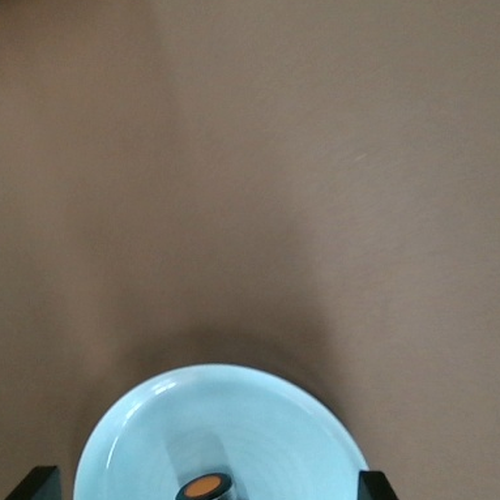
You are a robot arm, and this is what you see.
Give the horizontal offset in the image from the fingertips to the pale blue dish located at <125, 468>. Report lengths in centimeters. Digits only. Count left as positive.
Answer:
+6.4
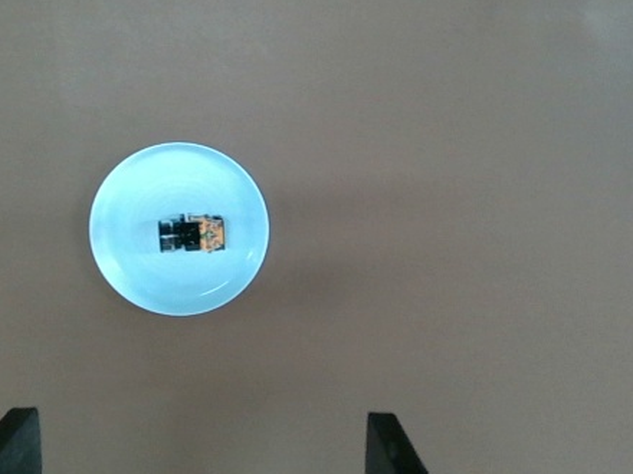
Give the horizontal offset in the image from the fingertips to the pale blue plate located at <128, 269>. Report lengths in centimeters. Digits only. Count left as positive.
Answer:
+11.0
